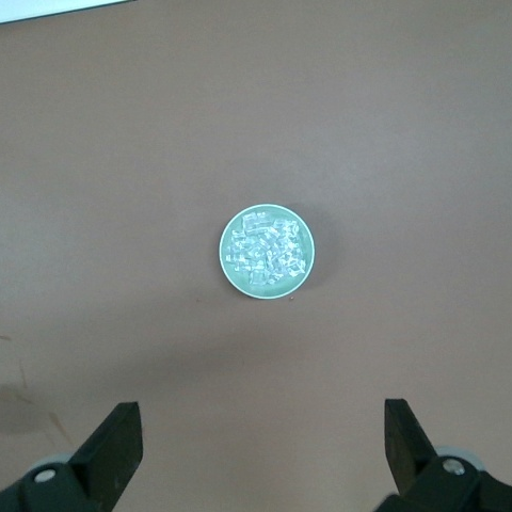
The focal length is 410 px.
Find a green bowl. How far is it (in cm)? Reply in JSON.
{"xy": [282, 288], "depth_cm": 60.7}
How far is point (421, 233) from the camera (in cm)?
64.1
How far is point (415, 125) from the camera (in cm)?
62.7
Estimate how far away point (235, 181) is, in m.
0.628
